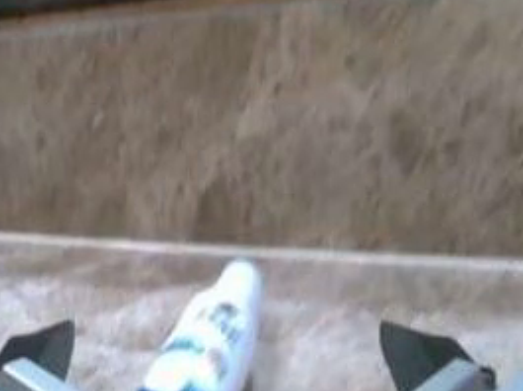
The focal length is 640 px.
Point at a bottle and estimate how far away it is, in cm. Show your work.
Pixel: (206, 340)
Edges: (174, 326), (251, 369)
Size in the image = √((251 - 174)² + (369 - 326)²) = 88 px
Physical size ≈ 3.8 cm
Distance = focal length · physical size / size in the image = 640 · 3.8 / 88 = 27.6 cm
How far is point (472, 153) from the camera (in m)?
0.365
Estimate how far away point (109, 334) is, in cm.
37.2
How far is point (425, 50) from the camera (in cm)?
36.5
